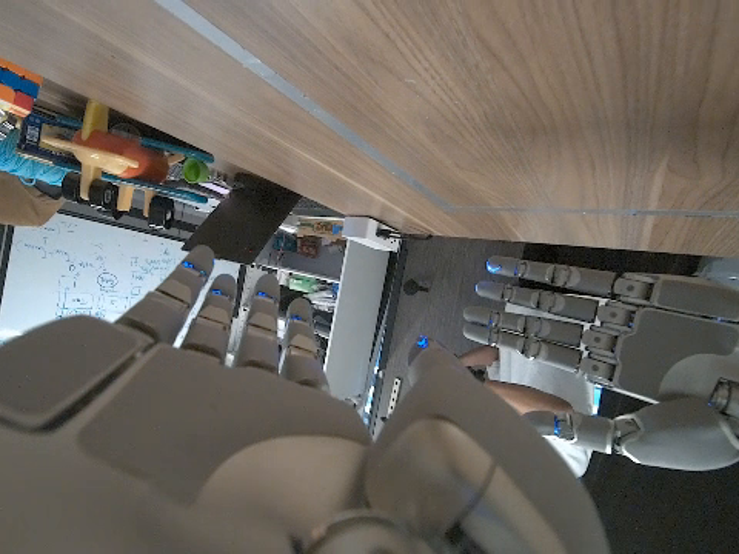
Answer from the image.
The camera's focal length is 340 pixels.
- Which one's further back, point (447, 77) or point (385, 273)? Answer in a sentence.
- Of point (447, 77) and point (385, 273), the one farther from the camera is point (385, 273).
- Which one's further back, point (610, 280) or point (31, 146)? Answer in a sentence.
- Of point (610, 280) and point (31, 146), the one farther from the camera is point (31, 146).
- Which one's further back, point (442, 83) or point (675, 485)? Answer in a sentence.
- Of point (442, 83) and point (675, 485), the one farther from the camera is point (675, 485).
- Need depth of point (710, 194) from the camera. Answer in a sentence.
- The camera's distance to point (710, 194) comes out to 0.372 metres.
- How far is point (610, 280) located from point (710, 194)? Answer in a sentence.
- Going straight from point (610, 280) to point (710, 194) covers 0.174 metres.
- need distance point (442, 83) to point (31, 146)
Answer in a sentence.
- distance from point (442, 83) to point (31, 146) is roughly 0.706 metres
